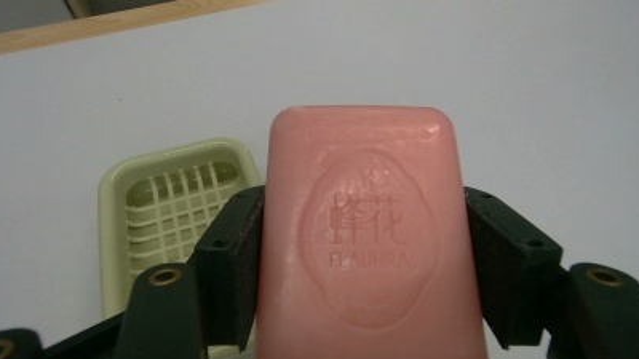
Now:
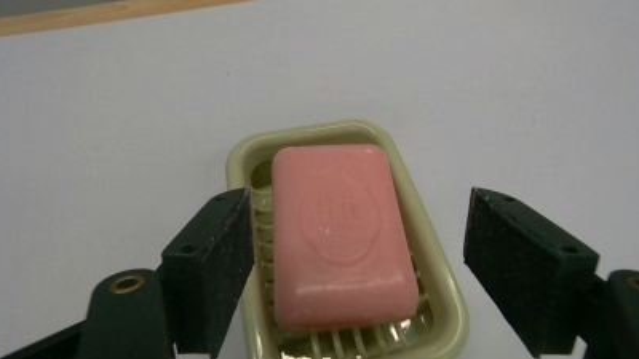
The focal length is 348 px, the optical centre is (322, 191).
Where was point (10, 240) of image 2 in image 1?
out of view
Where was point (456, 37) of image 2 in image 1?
[334, 53]
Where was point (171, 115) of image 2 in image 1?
[62, 144]
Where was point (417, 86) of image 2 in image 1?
[295, 101]
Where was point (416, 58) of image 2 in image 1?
[296, 75]
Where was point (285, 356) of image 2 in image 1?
hidden
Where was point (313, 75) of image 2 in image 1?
[201, 97]
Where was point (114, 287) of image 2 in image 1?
on the gripper
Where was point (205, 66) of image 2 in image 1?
[98, 94]
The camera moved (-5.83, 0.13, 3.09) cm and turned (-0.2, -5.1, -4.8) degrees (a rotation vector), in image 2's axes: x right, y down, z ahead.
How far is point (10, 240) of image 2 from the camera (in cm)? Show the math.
Same point in image 1: out of view, so can't triangulate
Estimated depth ≈ 17.7 cm
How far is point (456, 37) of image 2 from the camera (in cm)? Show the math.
Same point in image 1: (334, 53)
Lens distortion: small
With the camera's turn undone = (334, 53) rotated by (0.2, 5.1, 4.8) degrees = (377, 53)
Disparity in x = 377 - 456 = -79 px
Pixels from centre = 377 - 322 = 55 px
Depth = (focal length × move right - pixels from centre × move ahead) / disparity = (348 × (-5.83) - 55 × 3.09) / (-79) = (-2028.84 - 169.95) / (-79) = -2198.79 / (-79) = 27.8 cm
